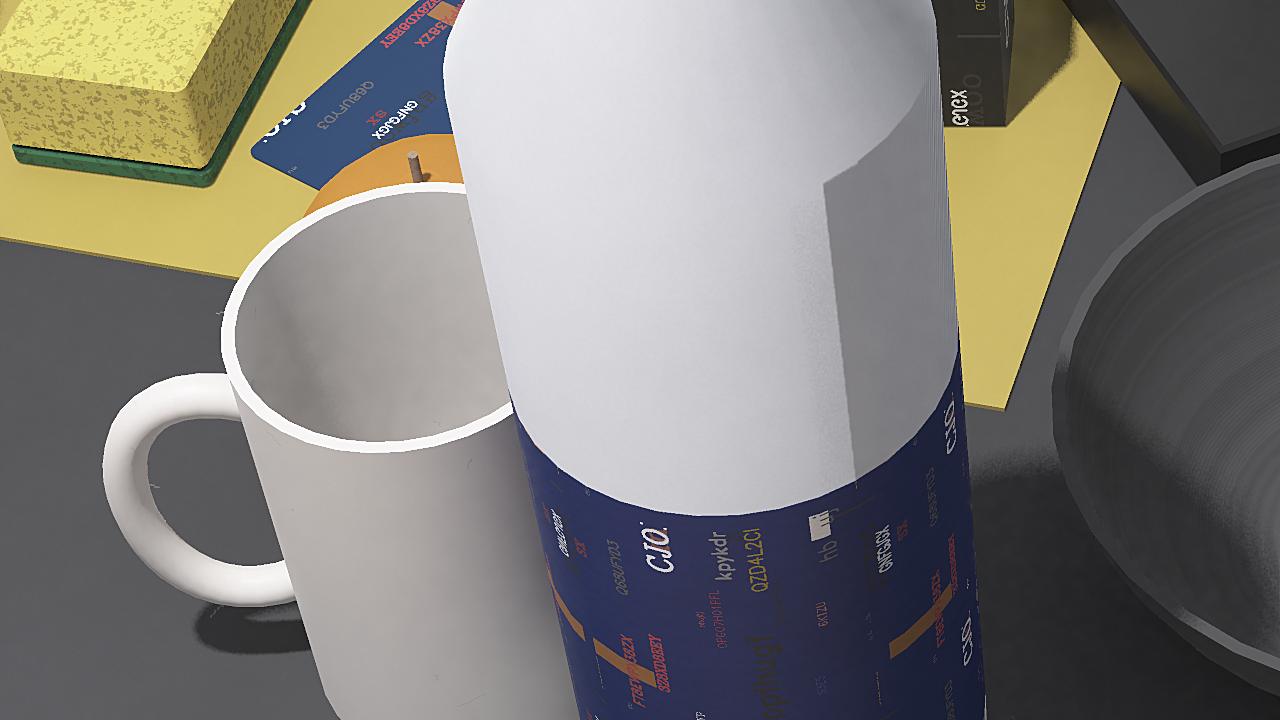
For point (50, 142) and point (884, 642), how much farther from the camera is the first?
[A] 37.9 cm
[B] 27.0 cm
B

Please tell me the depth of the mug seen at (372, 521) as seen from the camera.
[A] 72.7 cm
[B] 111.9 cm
A

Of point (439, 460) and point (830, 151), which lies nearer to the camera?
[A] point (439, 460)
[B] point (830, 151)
B

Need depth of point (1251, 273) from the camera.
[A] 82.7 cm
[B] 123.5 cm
A

